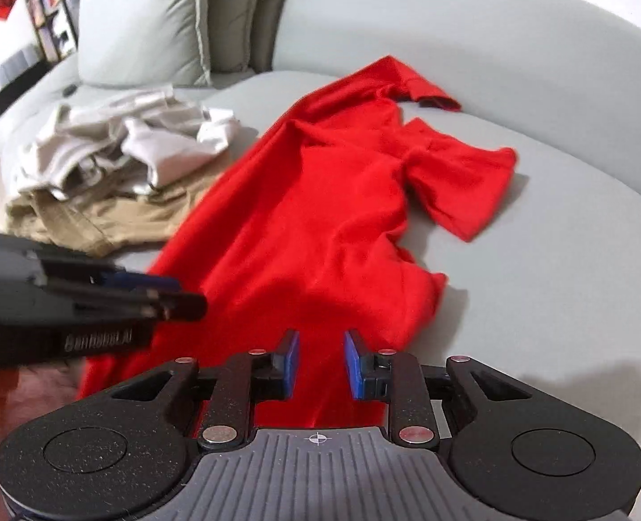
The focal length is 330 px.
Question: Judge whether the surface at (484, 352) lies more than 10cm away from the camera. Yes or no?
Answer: yes

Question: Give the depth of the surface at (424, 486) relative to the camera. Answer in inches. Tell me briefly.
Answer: Looking through the camera, the surface at (424, 486) is about 1.7in away.

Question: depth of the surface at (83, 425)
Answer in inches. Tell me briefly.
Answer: The surface at (83, 425) lies at roughly 2.0in from the camera.

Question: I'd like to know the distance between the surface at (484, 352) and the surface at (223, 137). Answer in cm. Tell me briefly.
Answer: The 3D distance between the surface at (484, 352) and the surface at (223, 137) comes to 33.0cm.

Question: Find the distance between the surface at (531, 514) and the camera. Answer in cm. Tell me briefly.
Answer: Along the camera's viewing axis, the surface at (531, 514) is 3.4cm out.

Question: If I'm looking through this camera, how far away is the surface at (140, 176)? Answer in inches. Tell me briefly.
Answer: Relative to the camera, the surface at (140, 176) sits at a depth of 11.7in.

